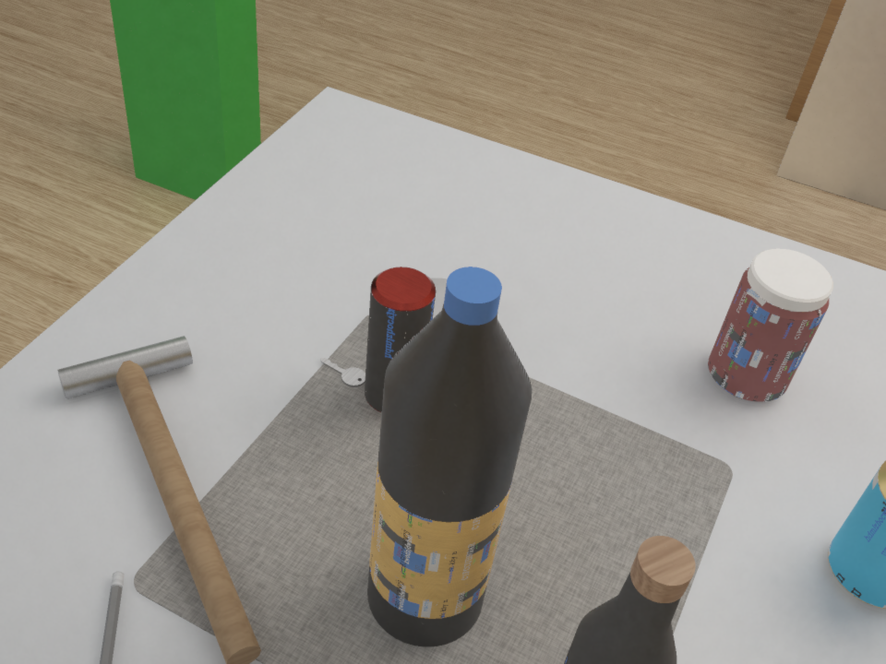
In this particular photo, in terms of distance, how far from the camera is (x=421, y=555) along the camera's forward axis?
0.626 m

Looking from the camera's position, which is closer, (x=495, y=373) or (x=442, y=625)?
(x=495, y=373)

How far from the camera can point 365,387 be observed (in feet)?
2.833

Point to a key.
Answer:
(348, 373)

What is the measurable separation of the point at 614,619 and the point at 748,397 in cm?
43.1

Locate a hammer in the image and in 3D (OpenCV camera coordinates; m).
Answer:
(172,480), at (-0.211, 0.116, 0.757)

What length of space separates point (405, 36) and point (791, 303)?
2176 mm

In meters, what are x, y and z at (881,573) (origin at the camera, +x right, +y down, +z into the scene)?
(0.334, 0.184, 0.738)

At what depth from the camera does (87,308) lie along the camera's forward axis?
0.923m

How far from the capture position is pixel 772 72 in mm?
2861

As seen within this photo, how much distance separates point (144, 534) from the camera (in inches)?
29.56

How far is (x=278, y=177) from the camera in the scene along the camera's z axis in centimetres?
110.4

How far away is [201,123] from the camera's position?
1.996 meters

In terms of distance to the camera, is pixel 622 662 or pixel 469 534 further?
pixel 469 534

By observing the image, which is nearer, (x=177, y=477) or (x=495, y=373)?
(x=495, y=373)

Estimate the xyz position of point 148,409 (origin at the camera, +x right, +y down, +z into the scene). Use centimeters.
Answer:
(-24.5, 6.4, 80.7)

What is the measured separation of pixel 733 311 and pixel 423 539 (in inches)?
16.31

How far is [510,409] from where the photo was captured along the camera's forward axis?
1.812 ft

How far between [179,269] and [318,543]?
35.6 cm
